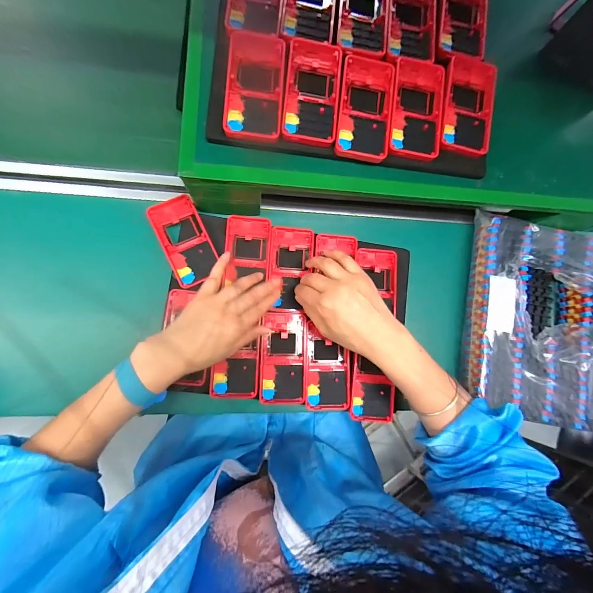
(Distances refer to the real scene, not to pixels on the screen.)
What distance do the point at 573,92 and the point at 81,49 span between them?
209.5 centimetres

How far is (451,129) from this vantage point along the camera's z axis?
1.209 feet

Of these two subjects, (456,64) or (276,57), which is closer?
(276,57)

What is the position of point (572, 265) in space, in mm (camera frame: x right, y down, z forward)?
(432, -49, 460)

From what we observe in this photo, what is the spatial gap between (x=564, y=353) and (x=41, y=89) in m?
2.345

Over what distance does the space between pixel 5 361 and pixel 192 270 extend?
1.320ft

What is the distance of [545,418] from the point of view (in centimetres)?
42.4

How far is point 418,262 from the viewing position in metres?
0.463

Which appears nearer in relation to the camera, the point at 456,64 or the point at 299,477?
the point at 299,477

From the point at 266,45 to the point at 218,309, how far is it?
312 mm

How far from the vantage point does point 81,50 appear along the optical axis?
4.949ft

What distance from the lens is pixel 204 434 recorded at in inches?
17.30

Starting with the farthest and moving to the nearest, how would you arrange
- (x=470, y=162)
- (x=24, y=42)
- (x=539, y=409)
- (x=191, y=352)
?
(x=24, y=42)
(x=539, y=409)
(x=470, y=162)
(x=191, y=352)

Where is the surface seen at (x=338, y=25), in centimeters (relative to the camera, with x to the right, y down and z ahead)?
(5.2, -33.4, 36.2)

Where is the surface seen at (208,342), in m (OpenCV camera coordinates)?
(-0.102, 0.053, 0.340)

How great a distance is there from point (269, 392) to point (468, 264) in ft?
1.232

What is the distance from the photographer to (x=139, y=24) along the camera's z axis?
148.8cm

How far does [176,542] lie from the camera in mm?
205

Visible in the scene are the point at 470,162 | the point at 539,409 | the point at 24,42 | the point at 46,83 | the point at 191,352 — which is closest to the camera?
the point at 191,352

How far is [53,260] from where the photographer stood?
0.558 meters

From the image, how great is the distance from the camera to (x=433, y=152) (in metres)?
0.357

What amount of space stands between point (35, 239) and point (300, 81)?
0.531m
